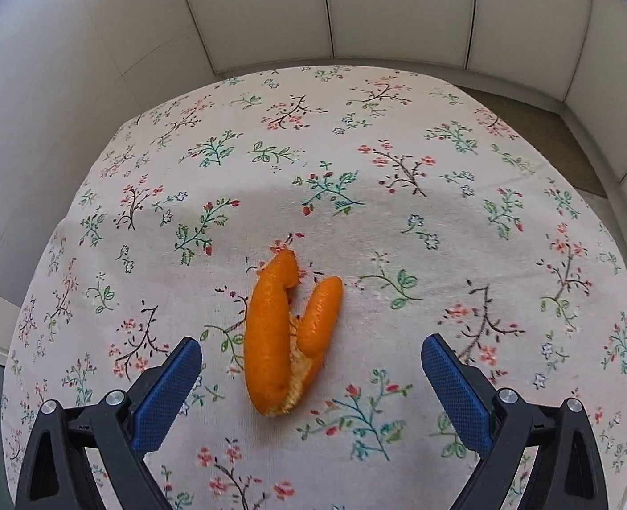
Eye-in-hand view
Is point (x=187, y=413) farther from the camera than point (x=224, y=196)?
[a] No
[b] Yes
=> a
Is point (x=373, y=64) farther from the camera than point (x=398, y=250)?
[a] No
[b] Yes
=> b
Is point (x=238, y=384) farther from the camera than point (x=403, y=178)?
[a] No
[b] Yes
=> a
is point (x=462, y=467) closer than 7 inches to the camera
[a] Yes
[b] No
=> a
Kindly provide the distance between point (x=398, y=250) and point (x=187, y=413).
[a] 12.1 inches
[b] 2.8 inches
[c] 5.9 inches
=> c
Taking depth into account, what's the distance between point (x=373, y=64) and point (x=224, y=196)?
[a] 30.4 inches
[b] 51.2 inches
[c] 18.1 inches
=> a
